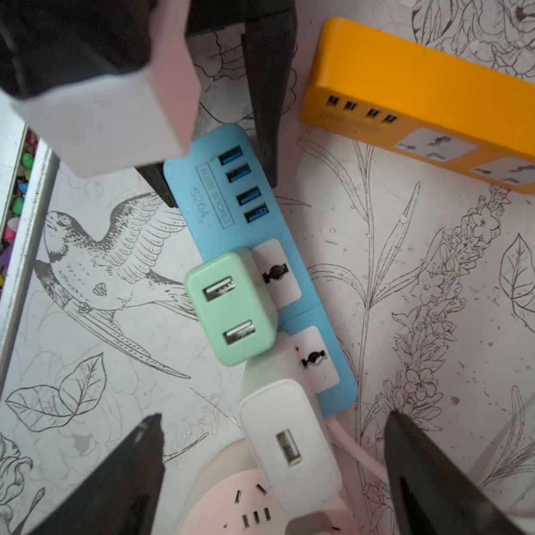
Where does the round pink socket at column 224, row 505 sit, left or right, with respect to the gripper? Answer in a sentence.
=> Relative to the gripper, the round pink socket at column 224, row 505 is on the left.
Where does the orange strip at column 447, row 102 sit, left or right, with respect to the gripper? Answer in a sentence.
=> Relative to the gripper, the orange strip at column 447, row 102 is on the right.
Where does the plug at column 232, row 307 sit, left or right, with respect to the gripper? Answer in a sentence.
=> Relative to the gripper, the plug at column 232, row 307 is on the left.
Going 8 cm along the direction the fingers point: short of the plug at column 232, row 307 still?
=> no
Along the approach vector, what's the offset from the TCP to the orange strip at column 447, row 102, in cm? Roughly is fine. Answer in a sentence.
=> In the pointing direction, the distance still to close between the jaws and the orange strip at column 447, row 102 is 10 cm.
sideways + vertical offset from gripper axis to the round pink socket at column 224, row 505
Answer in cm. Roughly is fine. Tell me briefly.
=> You'd move 3 cm left and 11 cm down.
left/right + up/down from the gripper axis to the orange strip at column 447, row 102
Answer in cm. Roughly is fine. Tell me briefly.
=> Move 8 cm right and 9 cm up.
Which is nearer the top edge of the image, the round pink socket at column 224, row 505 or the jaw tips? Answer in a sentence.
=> The jaw tips are closer to the top edge than the round pink socket at column 224, row 505.
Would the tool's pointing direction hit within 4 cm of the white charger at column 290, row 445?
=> yes
